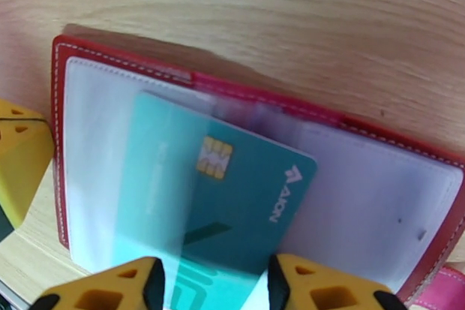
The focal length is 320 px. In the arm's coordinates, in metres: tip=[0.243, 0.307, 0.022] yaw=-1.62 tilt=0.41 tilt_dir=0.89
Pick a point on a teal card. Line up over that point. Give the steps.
Teal card: pixel (217, 200)
Going straight down, the gripper lands at: (221, 263)
Error right in the picture ≈ -0.002 m
Error up in the picture ≈ 0.025 m
Picture right, in the arm's axes = (cos(yaw), sin(yaw)) = (cos(-1.62), sin(-1.62)) = (-0.049, -0.999)
Picture up, in the arm's axes = (-sin(yaw), cos(yaw)) = (0.999, -0.049)
Move = error right × picture right + error up × picture up = -0.002 × (-0.049, -0.999) + 0.025 × (0.999, -0.049) = (0.025, 0.001) m
Target = tip + move = (0.243, 0.307) + (0.025, 0.001) = (0.268, 0.308) m
Distance to move = √(0.025² + 0.001²) = 0.025 m
Lined up already (within 0.02 m)? 0.025 ≥ 0.02, so no
